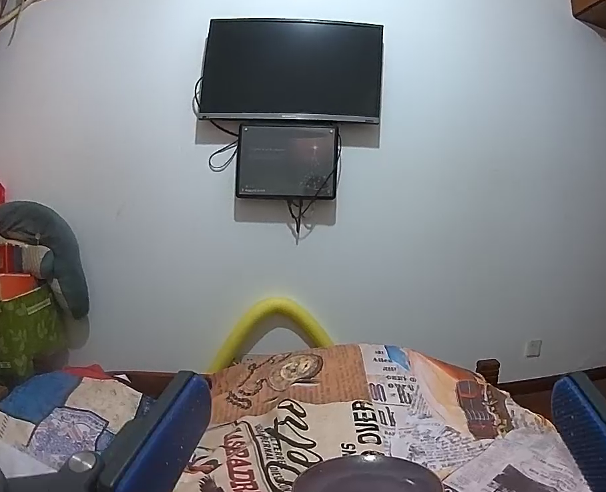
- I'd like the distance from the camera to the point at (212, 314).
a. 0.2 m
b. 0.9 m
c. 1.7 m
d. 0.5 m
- c.
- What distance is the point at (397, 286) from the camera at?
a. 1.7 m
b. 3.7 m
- a.
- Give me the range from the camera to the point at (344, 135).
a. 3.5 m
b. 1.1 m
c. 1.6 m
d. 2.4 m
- c.
